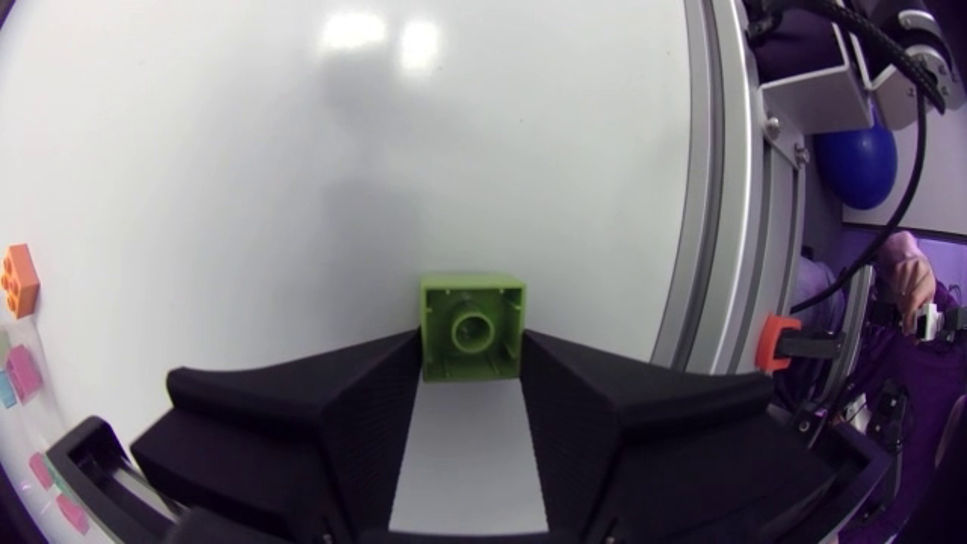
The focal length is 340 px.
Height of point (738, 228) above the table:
36 millimetres
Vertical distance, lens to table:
119 millimetres
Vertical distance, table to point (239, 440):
80 millimetres
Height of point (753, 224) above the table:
39 millimetres
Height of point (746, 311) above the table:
38 millimetres
